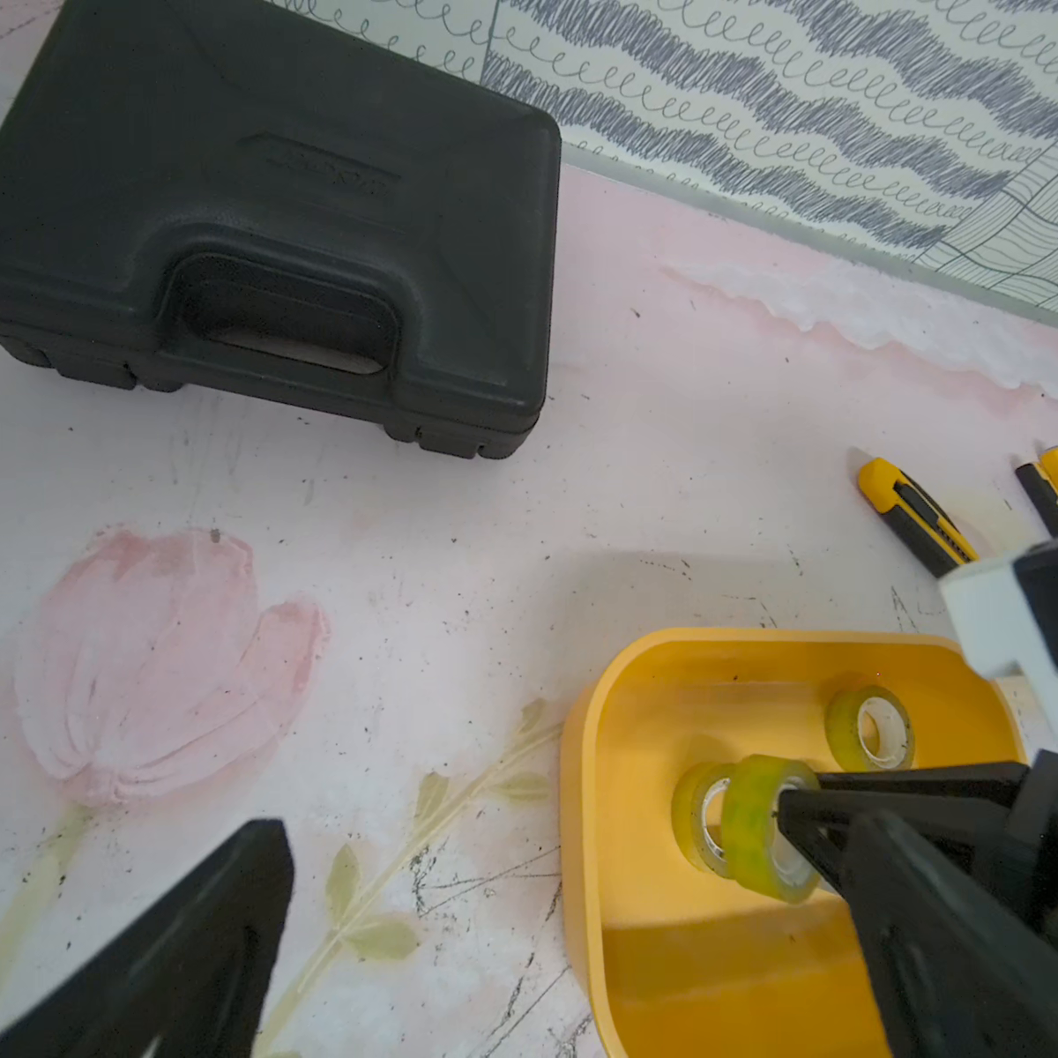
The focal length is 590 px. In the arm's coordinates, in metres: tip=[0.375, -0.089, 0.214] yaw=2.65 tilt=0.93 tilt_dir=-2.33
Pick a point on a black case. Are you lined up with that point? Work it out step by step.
Black case: at (259, 211)
Where the gripper would land, going straight down: (429, 815)
Offset right in the image ~ -0.099 m
Offset up in the image ~ 0.224 m
Image right, in the arm's axes = (cos(yaw), sin(yaw)) = (cos(2.65), sin(2.65)) = (-0.882, 0.472)
Image up, in the arm's axes = (-sin(yaw), cos(yaw)) = (-0.472, -0.882)
Move = offset right * image right + offset up * image up = -0.099 * (-0.882, 0.472) + 0.224 * (-0.472, -0.882) = (-0.018, -0.244) m
New position = tip + move = (0.375, -0.089) + (-0.018, -0.244) = (0.357, -0.333) m
Length of the move = sqrt((-0.018)**2 + (-0.244)**2) = 0.245 m
Lined up (within 0.02 m)? 0.245 >= 0.02, so no
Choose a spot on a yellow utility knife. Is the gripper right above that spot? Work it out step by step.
Yellow utility knife: at (918, 519)
Where the gripper would land, going straight down: (429, 815)
Offset right in the image ~ 0.307 m
Offset up in the image ~ 0.164 m
Image right, in the arm's axes = (cos(yaw), sin(yaw)) = (cos(2.65), sin(2.65)) = (-0.882, 0.472)
Image up, in the arm's axes = (-sin(yaw), cos(yaw)) = (-0.472, -0.882)
Move = offset right * image right + offset up * image up = 0.307 * (-0.882, 0.472) + 0.164 * (-0.472, -0.882) = (-0.348, 0.000) m
New position = tip + move = (0.375, -0.089) + (-0.348, 0.000) = (0.027, -0.089) m
Length of the move = sqrt((-0.348)**2 + 0.000**2) = 0.348 m
Lined up (within 0.02 m)? 0.348 >= 0.02, so no
